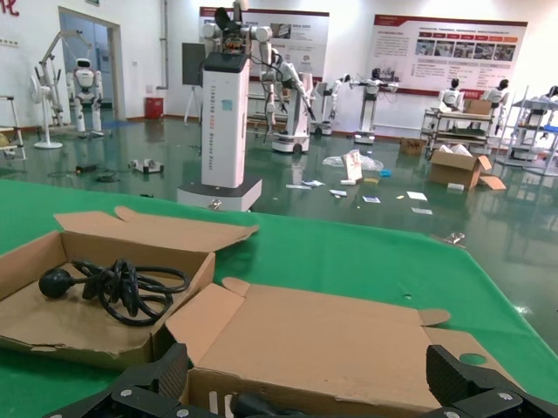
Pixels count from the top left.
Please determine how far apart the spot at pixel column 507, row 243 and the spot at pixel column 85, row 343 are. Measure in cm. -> 318.1 centimetres
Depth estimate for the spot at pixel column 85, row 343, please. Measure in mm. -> 370 millimetres
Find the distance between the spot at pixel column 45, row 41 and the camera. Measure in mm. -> 4911 millimetres
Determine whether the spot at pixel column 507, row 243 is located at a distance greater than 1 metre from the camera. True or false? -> true
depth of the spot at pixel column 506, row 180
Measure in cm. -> 494.2 centimetres
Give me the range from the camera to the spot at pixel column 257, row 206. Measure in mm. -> 3158 millimetres
